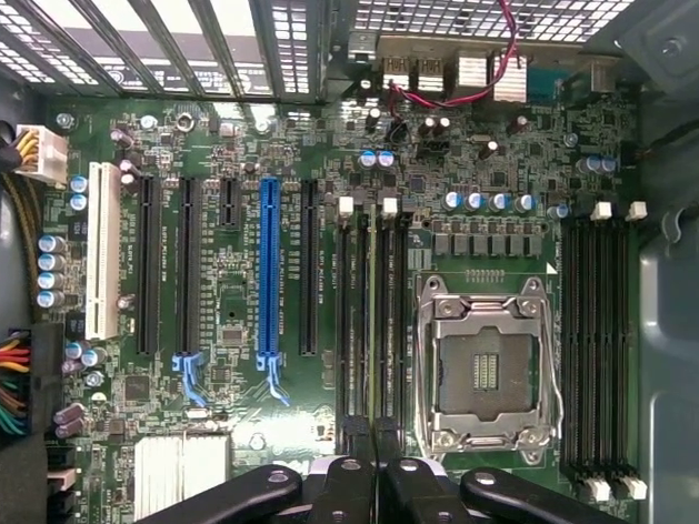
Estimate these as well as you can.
Query: How much farther from the viewer is the empty processor socket at [483, 369] than the spot at pixel [502, 502]? Give it in inches. A rough figure will do. Answer in JSON.
Result: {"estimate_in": 6}
Query: What is the distance between the spot at pixel [675, 129] and the spot at pixel [346, 209], measured point to point? Give it in inches. A rough figure will do. Answer in JSON.
Result: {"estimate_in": 7}
Query: What depth does the camera see the spot at pixel [346, 209] at? Give it in inches. A rough figure will do. Answer in JSON.
Result: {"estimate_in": 9}
Query: What's the depth of the spot at pixel [506, 83] in this frame? Give it in inches. A rough figure will do. Answer in JSON.
Result: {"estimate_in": 8}
Query: The spot at pixel [513, 220] — depth? Give it in inches. A rough figure will do. Answer in JSON.
Result: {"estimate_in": 10}
Query: For this image, determine the depth of the spot at pixel [675, 129]. Give it in inches. A rough figure will do. Answer in JSON.
Result: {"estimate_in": 9}
